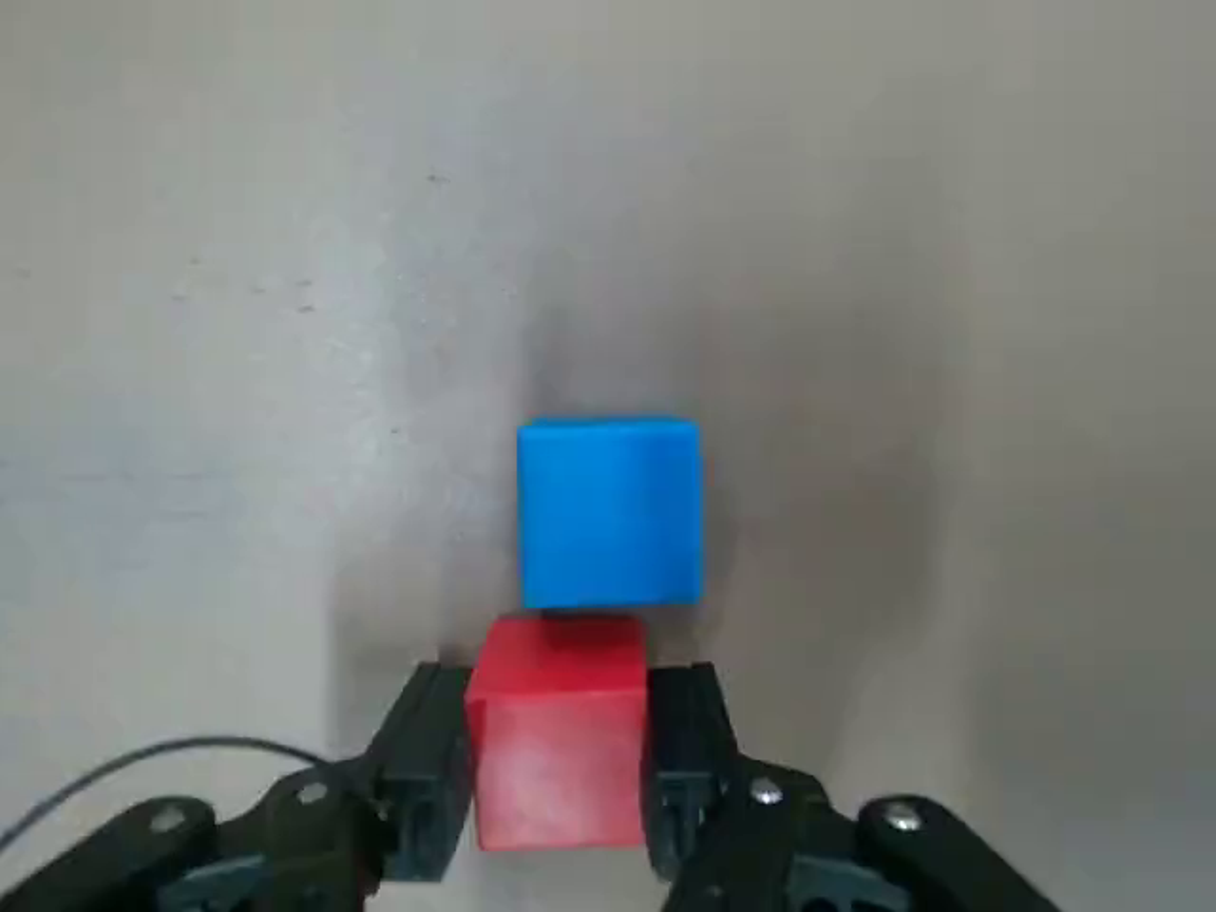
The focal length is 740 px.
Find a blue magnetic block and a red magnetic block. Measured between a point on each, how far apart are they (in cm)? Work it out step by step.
Blue magnetic block: at (610, 485), depth ≈ 14.0 cm
Red magnetic block: at (555, 698), depth ≈ 12.9 cm
Offset across the image ≈ 3.8 cm
Depth offset = 14.0 - 12.9 = 1.1 cm
Straight-line distance = sqrt(offset across the image^2 + depth offset^2) = sqrt(3.8^2 + 1.1^2) = 4.0 cm
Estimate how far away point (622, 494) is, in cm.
14.0
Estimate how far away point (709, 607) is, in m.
0.18
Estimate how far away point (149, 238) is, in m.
0.16
